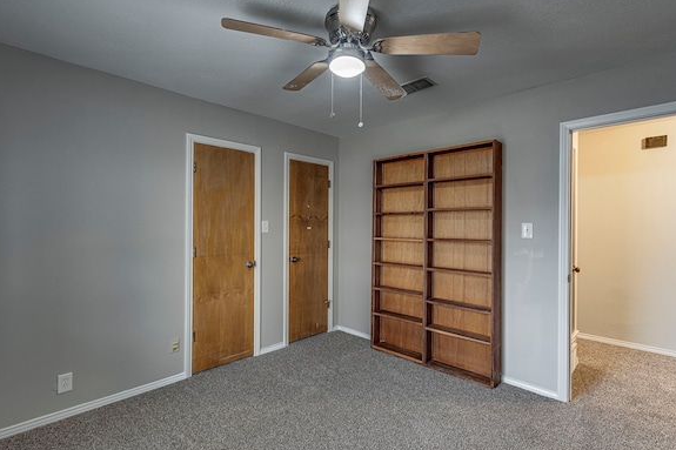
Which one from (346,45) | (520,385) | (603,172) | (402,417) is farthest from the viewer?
(603,172)

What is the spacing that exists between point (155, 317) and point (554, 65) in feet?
11.5

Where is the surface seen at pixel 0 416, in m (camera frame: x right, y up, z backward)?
(-2.08, -1.18, -2.01)

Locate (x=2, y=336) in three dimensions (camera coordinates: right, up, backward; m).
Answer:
(-2.07, -0.69, -2.02)

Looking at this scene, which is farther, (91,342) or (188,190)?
(188,190)

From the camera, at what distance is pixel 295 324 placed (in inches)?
147

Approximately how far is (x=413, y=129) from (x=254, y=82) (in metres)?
1.70

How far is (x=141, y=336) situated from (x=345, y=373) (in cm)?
171

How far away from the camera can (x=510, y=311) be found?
2.82 metres

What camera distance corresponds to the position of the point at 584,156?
3922 millimetres

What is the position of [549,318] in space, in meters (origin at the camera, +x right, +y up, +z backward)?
(1.65, -0.74, -2.62)

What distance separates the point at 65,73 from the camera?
2246 millimetres

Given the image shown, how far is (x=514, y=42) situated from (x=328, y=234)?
8.75 ft

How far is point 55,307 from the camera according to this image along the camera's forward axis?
7.22ft

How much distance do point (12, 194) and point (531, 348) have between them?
384 cm

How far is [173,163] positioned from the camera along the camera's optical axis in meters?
2.78

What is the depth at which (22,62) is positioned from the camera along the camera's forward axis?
2092mm

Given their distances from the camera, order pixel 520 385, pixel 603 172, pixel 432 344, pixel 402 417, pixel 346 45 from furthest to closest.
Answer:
pixel 603 172
pixel 432 344
pixel 520 385
pixel 402 417
pixel 346 45

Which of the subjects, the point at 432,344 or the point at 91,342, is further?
the point at 432,344

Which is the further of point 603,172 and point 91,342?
point 603,172

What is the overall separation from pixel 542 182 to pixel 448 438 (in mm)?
1992

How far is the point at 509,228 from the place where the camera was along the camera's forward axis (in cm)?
284

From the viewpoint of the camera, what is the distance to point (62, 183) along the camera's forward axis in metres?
2.23
